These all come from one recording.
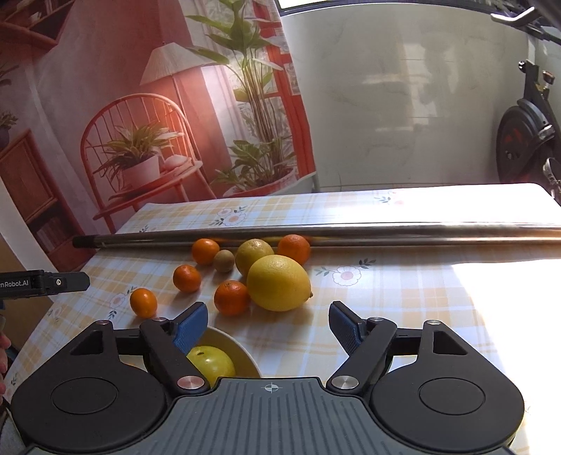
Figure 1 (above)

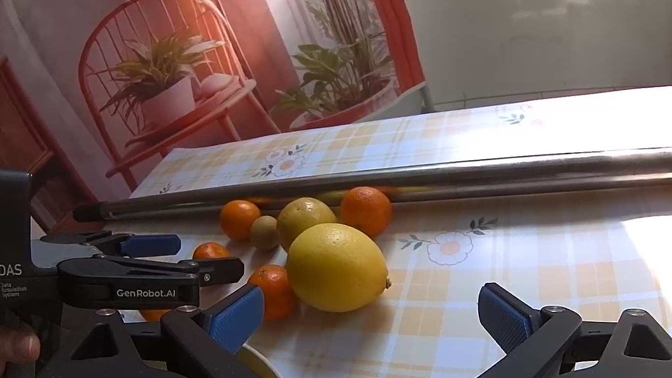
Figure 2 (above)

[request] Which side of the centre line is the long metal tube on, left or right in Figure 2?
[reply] Right
